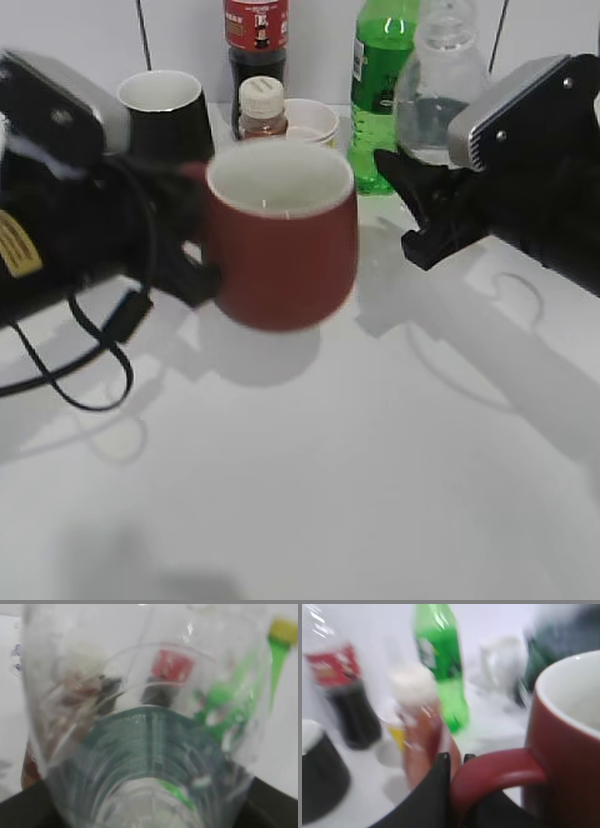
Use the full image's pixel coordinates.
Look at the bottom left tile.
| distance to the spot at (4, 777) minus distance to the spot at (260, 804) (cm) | 15.1 |
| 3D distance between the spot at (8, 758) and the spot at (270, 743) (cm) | 34.1 |
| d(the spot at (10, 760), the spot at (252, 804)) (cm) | 23.9 |
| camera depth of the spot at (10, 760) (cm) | 23.2 |
